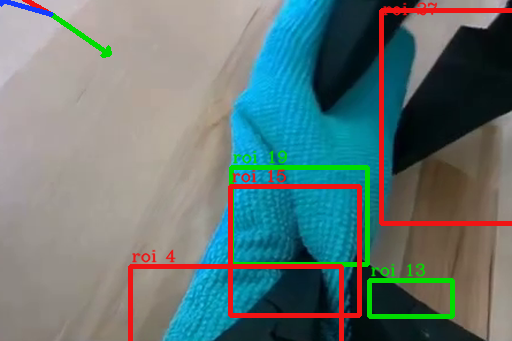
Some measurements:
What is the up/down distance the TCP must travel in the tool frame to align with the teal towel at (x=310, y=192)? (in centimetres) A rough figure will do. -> 2 centimetres up.
